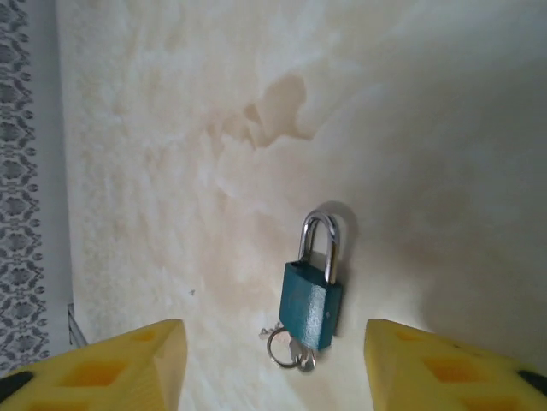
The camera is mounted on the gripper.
The z-distance from the camera to the key at pixel (x=299, y=355) is 13.8 cm.
As far as I can tell, pixel (x=153, y=141) is 24.6 cm from the camera.
The padlock at pixel (x=312, y=298) appears at a camera distance of 11.9 cm.
Pixel (x=451, y=116) lies at roughly 8.8 cm from the camera.
